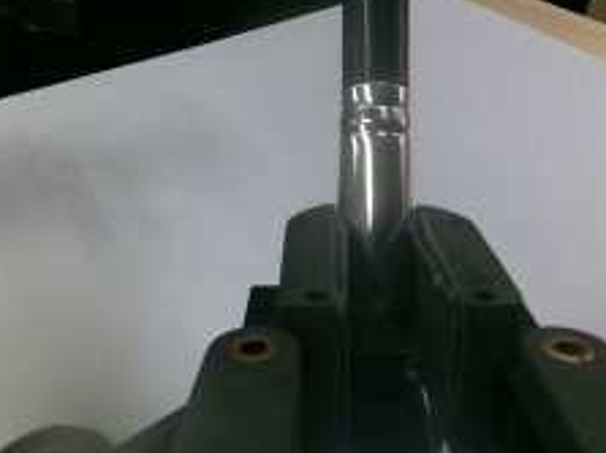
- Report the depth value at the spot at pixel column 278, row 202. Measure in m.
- It's about 0.377 m away.
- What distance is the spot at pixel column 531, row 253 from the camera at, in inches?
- It's about 12.4 in away.
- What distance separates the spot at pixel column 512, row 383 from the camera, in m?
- About 0.069 m.
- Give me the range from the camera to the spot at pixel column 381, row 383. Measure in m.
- The depth is 0.088 m.
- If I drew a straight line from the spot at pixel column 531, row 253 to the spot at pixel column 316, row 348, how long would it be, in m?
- I'd say 0.270 m.
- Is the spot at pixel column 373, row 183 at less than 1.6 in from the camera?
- no
